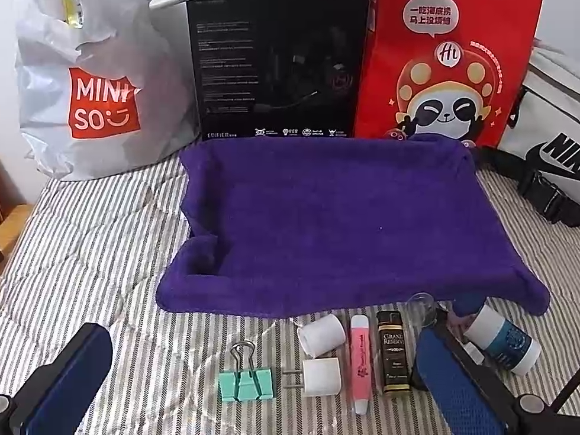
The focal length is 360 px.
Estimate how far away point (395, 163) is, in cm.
44.1
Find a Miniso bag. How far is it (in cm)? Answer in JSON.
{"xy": [105, 98], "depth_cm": 35.3}
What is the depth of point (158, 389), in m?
0.27
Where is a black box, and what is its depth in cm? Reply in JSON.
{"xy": [276, 47], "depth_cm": 39.4}
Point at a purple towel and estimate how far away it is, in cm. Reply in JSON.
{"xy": [312, 224], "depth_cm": 38.8}
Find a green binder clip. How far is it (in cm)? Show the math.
Position in the image: (249, 384)
Edges: (219, 373), (267, 369)
Apparent size = √((267 - 219)² + (373 - 369)²) = 48 px
True size ≈ 3.7 cm
Distance from the camera = focal length × true size / apparent size = 360 × 3.7 / 48 = 27.8 cm
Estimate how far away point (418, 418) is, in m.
0.25
